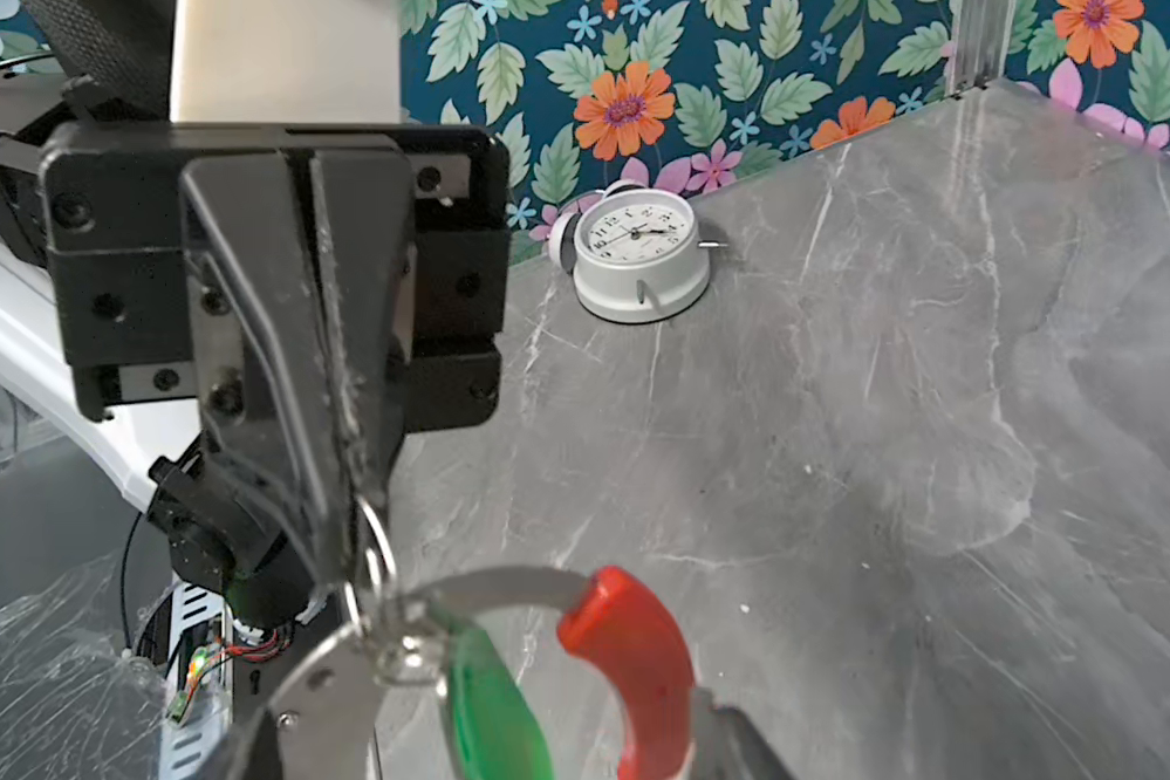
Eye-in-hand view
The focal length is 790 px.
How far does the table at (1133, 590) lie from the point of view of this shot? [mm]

The camera is 410 millimetres from the table at (1133, 590).

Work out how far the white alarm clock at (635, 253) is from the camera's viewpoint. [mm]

Somewhere near 644 millimetres.

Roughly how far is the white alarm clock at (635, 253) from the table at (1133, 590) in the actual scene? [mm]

Straight line: 362 millimetres.

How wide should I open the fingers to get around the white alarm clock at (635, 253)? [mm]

Roughly 112 millimetres.

